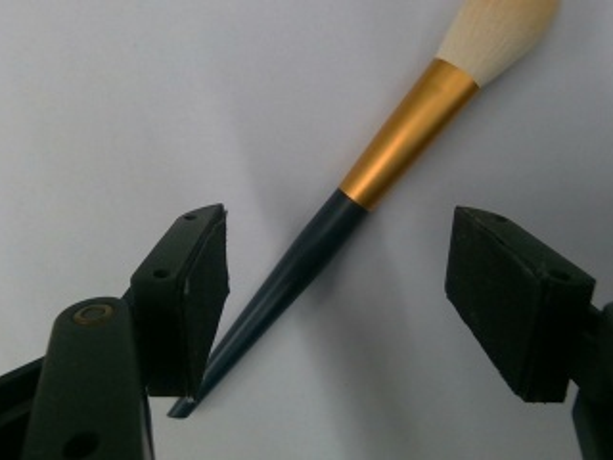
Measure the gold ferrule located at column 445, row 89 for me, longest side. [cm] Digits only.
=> 5
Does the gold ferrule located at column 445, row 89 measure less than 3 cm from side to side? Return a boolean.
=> True
